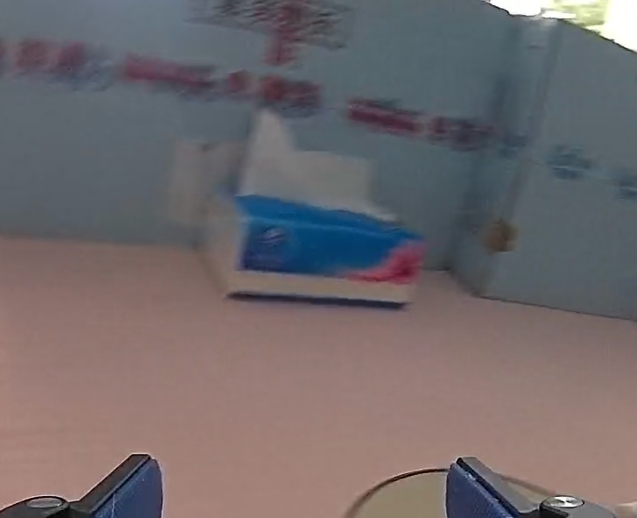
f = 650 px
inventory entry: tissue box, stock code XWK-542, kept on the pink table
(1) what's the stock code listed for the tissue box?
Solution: XWK-542
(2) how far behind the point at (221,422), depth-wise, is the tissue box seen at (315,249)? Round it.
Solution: Around 16cm deeper.
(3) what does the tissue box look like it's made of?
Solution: thin cardboard
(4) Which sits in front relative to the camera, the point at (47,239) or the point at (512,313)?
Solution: Pretty sure it's the point at (47,239).
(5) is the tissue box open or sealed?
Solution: open, with a tissue sticking out
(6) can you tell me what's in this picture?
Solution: a blurry view of a white, blue and pink tissue box on a pink surface, with light blue panels behind it and gripper tips at the bottom edge.
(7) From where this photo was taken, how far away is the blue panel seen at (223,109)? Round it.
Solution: Roughly 52cm.
